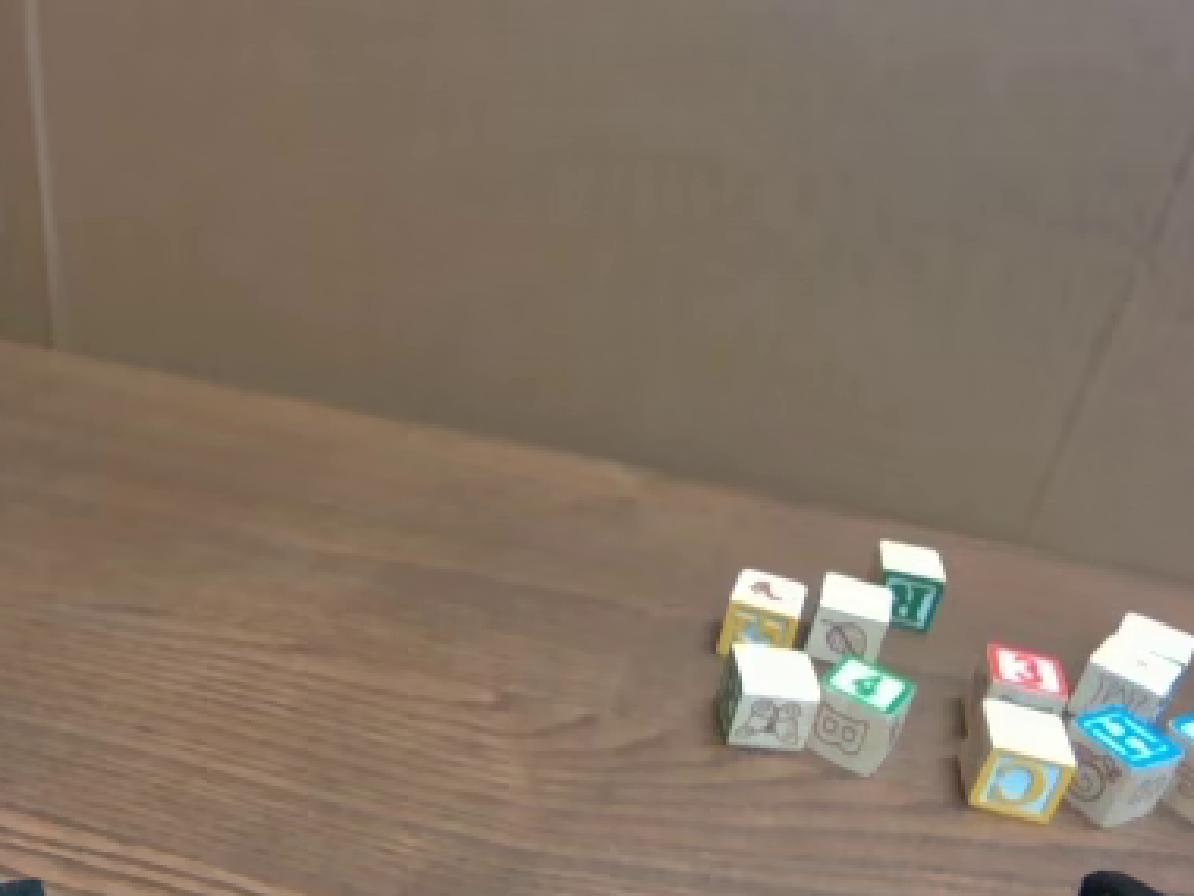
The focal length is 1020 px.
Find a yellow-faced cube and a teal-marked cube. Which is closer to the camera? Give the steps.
Yellow-faced cube: pixel (1016, 759), depth ~ 37.2 cm
Teal-marked cube: pixel (909, 564), depth ~ 48.8 cm
Comparison: 37.2 < 48.8
Closer to the camera: yellow-faced cube
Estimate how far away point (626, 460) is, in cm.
65.9
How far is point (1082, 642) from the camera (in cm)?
50.7
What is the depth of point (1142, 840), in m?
0.379
